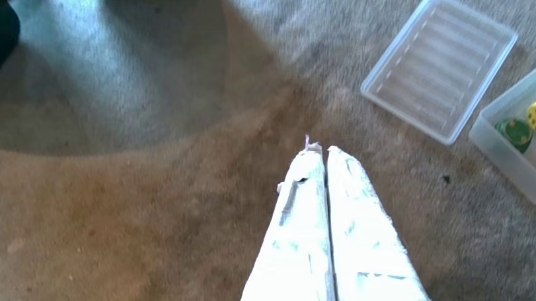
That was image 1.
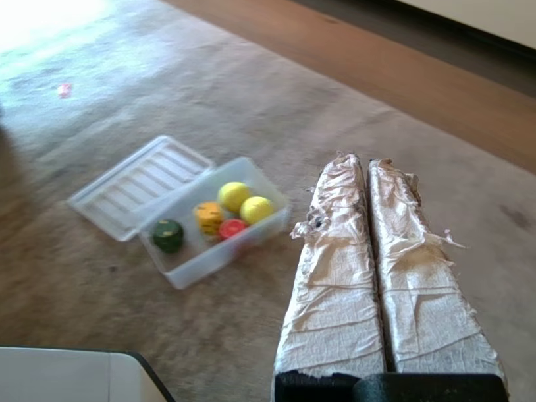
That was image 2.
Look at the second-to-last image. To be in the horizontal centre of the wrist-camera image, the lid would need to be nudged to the left.
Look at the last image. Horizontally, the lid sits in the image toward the left.
